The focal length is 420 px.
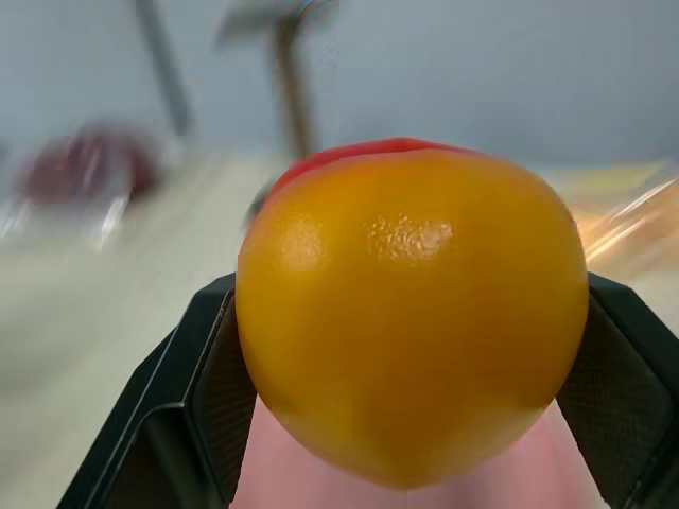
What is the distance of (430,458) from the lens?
6.7 centimetres

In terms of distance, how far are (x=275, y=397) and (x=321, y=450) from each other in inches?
0.50

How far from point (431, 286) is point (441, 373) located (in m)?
0.014

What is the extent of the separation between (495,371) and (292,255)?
3.5cm

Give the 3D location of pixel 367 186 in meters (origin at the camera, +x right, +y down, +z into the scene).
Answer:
(0.005, -0.010, 0.065)

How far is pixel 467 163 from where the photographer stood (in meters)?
0.067

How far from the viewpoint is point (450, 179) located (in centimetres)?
6.4

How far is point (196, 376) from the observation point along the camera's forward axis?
0.062 meters

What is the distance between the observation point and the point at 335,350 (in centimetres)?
6.3

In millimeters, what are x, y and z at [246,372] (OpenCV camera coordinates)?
(-16, 22, 76)

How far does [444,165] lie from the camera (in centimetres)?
6.7

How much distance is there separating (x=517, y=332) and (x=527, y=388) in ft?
0.040

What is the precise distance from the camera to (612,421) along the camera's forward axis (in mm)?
67

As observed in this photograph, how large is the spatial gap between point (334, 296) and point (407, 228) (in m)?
0.014

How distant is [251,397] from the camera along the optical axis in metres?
0.077

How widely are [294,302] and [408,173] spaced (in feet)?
0.088

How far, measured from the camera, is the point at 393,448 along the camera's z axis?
0.066 meters

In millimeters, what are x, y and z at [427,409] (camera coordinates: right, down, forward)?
(14, 24, 64)
